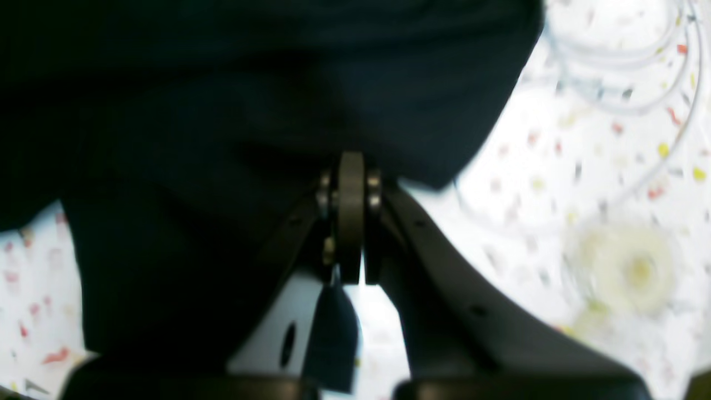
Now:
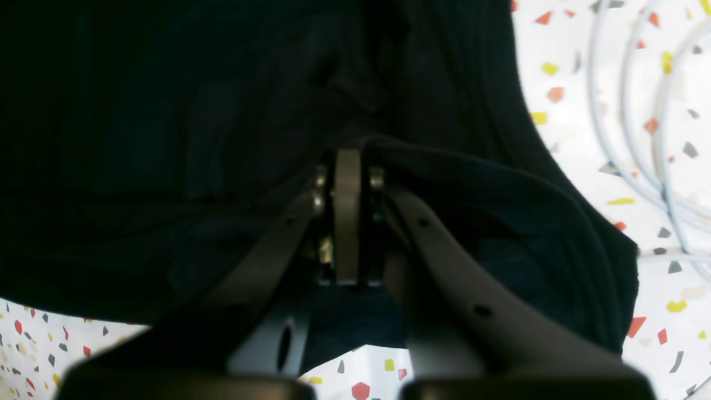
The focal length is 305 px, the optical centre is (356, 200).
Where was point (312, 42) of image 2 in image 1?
out of view
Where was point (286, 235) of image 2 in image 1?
on the gripper
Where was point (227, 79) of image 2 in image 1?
out of view
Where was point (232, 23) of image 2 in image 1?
out of view
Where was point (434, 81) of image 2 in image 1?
out of view
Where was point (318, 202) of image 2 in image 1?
on the gripper
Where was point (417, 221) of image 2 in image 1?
on the gripper
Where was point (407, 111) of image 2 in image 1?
out of view
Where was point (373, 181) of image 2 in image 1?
on the gripper
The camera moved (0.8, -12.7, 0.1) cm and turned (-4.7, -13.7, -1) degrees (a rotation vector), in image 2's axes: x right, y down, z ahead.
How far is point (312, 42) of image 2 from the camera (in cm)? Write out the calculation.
In image 1: out of view, so can't triangulate
Depth ≈ 17.1 cm
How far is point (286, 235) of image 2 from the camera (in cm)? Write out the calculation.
In image 1: it moves with the camera, so can't triangulate
Depth ≈ 8.0 cm
